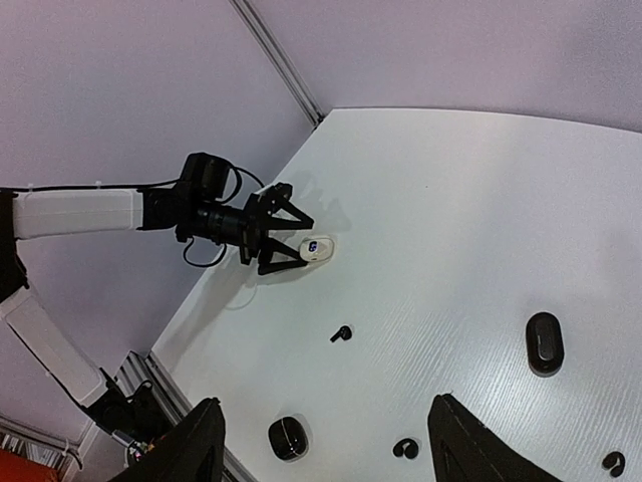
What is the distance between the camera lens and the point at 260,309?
0.54 meters

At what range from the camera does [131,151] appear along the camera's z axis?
0.57m

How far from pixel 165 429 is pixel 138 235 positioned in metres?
0.37

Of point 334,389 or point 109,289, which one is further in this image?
point 109,289

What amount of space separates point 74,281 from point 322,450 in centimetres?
53.8

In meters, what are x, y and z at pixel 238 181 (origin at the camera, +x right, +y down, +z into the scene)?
(-0.175, -0.122, 0.690)

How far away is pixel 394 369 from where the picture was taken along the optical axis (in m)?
0.38

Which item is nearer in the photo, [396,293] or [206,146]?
[396,293]

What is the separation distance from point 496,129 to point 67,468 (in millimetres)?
1155

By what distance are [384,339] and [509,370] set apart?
0.16 meters

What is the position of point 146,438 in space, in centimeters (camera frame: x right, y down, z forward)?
(-27.4, 30.9, 42.4)

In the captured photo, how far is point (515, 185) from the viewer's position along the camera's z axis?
1.445 feet

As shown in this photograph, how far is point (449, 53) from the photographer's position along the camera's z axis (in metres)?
0.50

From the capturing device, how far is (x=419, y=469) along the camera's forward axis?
0.963ft

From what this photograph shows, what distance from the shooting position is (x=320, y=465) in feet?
1.13

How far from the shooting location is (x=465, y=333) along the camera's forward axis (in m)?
0.36

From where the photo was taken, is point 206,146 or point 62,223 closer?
point 62,223

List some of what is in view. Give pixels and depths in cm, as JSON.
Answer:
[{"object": "closed black oval case", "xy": [542, 342], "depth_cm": 29.2}, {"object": "closed white charging case", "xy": [319, 246], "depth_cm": 53.0}]
